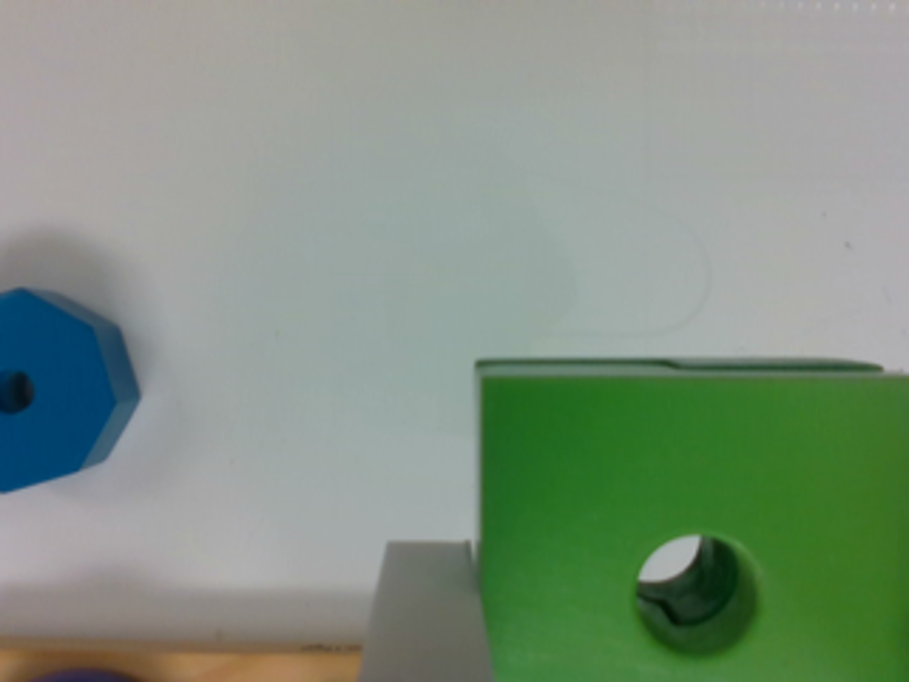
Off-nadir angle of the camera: 2 degrees
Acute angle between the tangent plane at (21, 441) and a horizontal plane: 2 degrees
